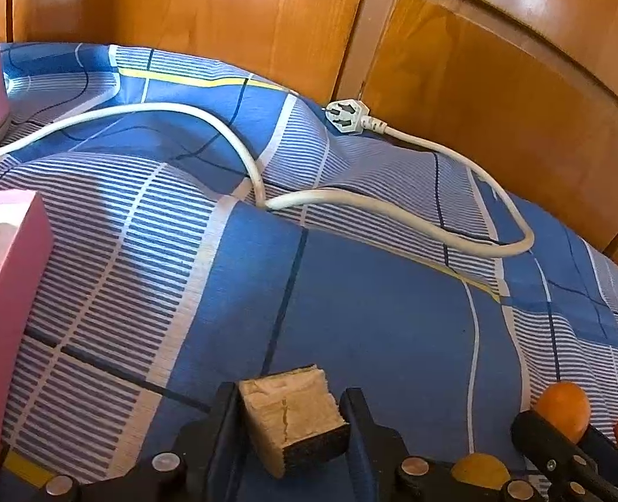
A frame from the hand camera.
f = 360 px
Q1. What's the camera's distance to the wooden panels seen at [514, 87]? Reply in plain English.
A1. It's about 26.8cm away.

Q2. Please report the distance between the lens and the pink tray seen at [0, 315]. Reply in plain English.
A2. The camera is 8.4cm from the pink tray seen at [0, 315].

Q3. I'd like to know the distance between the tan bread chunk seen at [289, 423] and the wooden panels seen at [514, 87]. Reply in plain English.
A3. Somewhere around 33.2cm.

